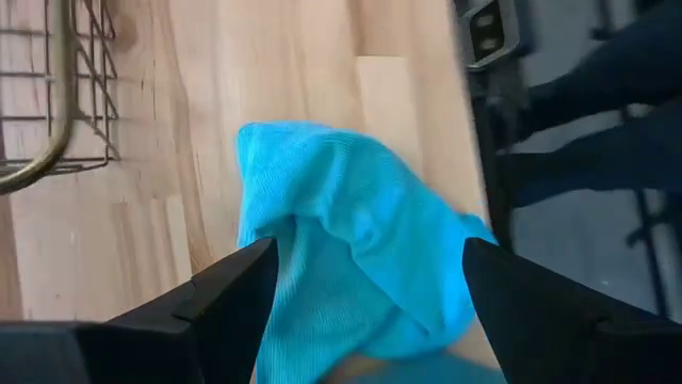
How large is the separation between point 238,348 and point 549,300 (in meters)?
0.066

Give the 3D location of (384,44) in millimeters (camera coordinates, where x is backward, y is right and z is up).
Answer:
(-267, 32, 117)

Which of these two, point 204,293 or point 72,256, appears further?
point 72,256

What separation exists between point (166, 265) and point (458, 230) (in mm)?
202

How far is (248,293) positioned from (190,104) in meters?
0.180

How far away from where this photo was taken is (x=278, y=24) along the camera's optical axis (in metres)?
0.242

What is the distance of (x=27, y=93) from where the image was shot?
195 millimetres

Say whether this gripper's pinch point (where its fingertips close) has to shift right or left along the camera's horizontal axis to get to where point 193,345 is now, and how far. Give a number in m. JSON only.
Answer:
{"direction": "left", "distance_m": 0.035}

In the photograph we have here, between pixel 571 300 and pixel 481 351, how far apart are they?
24.0cm

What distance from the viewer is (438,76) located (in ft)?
0.919

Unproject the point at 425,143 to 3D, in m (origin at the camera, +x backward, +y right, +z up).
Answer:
(-0.272, 0.065, 0.041)

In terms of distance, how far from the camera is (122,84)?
0.688 ft

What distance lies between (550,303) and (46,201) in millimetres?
246

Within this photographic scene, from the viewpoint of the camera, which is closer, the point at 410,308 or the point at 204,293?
the point at 204,293

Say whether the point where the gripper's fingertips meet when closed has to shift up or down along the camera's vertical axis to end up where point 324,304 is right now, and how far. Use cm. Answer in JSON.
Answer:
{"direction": "down", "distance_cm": 5.3}

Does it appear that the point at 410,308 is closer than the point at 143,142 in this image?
No

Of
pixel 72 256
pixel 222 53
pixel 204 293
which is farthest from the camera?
pixel 222 53

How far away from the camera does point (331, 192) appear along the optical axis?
210mm

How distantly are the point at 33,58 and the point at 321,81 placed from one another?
0.171m

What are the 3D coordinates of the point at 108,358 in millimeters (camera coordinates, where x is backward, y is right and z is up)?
(-38, -26, -18)

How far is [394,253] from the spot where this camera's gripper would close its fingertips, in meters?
0.130

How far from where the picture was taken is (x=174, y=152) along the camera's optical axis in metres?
0.216

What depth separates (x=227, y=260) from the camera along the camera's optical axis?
84 millimetres

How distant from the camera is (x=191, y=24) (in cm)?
22.5

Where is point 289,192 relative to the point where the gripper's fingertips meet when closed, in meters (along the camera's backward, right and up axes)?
(-0.093, -0.042, 0.021)

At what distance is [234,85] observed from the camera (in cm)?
23.0

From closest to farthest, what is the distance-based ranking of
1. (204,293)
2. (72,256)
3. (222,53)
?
1. (204,293)
2. (72,256)
3. (222,53)
